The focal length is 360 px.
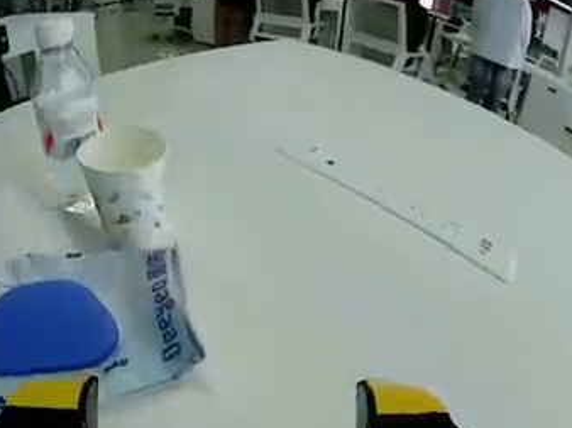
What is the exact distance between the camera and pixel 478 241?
34.4cm

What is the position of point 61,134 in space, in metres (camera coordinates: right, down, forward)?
(-0.175, -0.066, 0.239)

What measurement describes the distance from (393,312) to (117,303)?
0.659 feet

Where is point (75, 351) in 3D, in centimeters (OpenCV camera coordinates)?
(-12.7, 8.6, 18.0)

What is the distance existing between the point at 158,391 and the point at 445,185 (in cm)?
39.4

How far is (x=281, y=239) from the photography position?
0.305 meters

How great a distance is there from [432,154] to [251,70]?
41.0 cm

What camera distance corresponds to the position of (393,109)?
616 millimetres

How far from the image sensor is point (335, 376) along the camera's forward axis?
21.1cm

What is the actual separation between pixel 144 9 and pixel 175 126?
16.850 ft

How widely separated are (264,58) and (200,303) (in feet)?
2.304

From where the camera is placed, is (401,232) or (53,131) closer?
(53,131)

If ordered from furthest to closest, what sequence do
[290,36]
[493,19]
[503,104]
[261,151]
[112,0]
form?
[112,0] → [290,36] → [503,104] → [493,19] → [261,151]

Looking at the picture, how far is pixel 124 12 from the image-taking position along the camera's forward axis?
4.287m

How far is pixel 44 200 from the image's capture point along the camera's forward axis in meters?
0.301

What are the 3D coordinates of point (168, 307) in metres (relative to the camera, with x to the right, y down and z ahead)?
(-0.072, 0.058, 0.208)

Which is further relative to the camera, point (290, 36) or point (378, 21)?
point (290, 36)

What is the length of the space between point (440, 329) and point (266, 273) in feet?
0.478

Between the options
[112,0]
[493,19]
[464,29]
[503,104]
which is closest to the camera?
[493,19]

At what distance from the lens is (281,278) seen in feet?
0.888

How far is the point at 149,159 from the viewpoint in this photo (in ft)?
0.858

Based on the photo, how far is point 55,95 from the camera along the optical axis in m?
0.222
